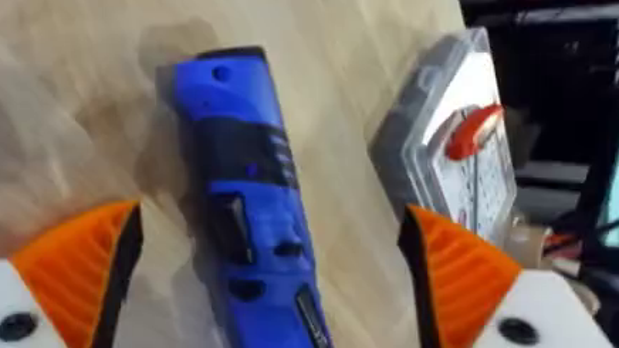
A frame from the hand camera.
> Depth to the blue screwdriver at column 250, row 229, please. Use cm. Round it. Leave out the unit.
21
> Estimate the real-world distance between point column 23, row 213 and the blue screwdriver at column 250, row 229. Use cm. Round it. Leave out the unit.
8
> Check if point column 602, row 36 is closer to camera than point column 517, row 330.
no
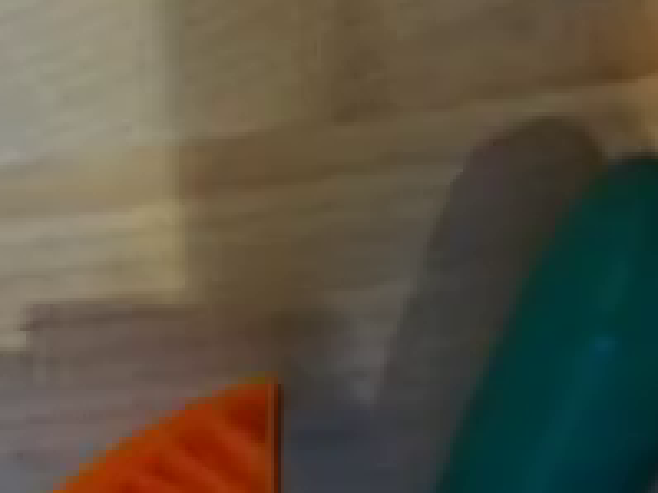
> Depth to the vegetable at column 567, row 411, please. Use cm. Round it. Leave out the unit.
17
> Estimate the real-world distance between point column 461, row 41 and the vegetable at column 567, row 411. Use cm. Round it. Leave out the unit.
6
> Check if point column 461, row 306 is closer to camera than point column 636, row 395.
no
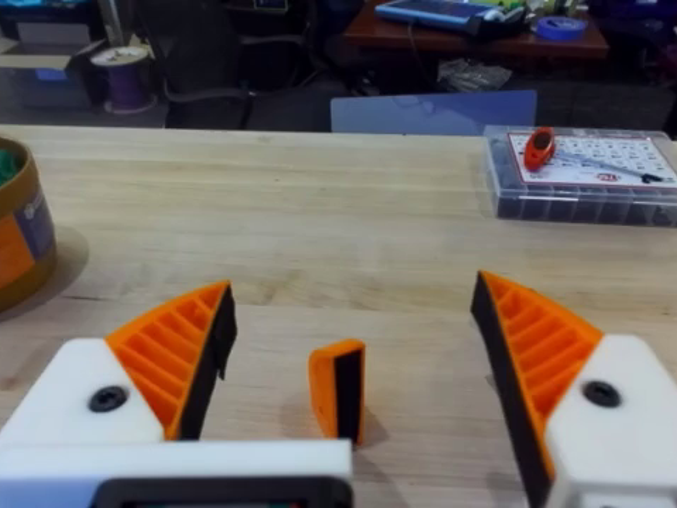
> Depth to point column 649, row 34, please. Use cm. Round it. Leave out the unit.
299
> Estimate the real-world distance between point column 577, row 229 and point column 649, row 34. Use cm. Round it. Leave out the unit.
324
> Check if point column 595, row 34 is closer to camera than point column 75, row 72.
yes
